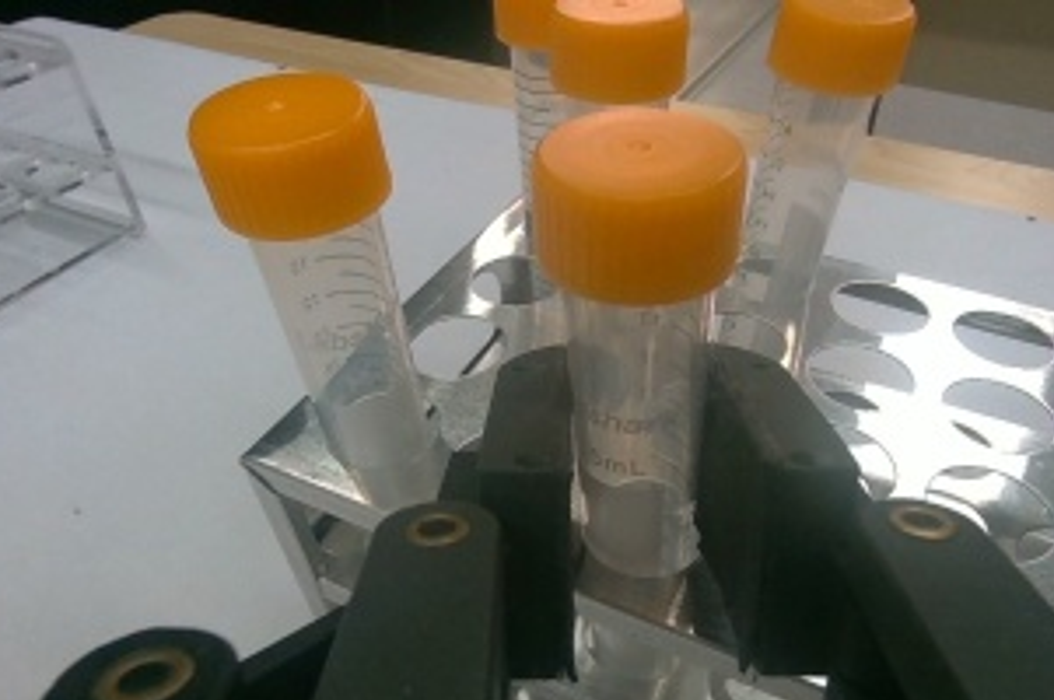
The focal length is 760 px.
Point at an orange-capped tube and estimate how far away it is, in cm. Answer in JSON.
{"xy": [285, 131], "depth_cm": 8.2}
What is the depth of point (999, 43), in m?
1.237
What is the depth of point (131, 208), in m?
0.298
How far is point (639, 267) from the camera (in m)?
0.067
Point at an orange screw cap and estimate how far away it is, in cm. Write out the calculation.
Position in the image: (842, 40)
Edges: (772, 49), (908, 49)
Size in the image = 908 - 772 = 136 px
Actual size ≈ 2.1 cm
Depth = focal length · actual size / size in the image = 760 · 2.1 / 136 = 11.7 cm
